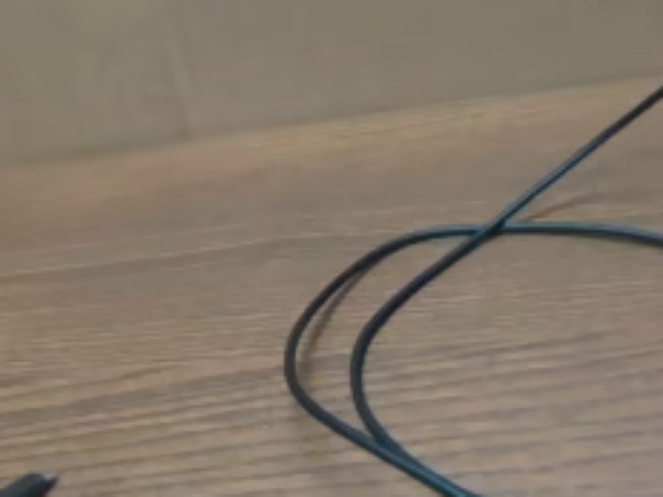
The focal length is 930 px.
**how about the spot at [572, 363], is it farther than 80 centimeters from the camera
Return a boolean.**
False

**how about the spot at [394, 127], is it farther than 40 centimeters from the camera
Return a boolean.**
True

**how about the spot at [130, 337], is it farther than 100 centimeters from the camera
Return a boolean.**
False

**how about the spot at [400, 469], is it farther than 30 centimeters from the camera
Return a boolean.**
True

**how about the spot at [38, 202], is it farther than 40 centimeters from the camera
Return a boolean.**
True

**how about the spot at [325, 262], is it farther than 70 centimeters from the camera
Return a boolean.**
False

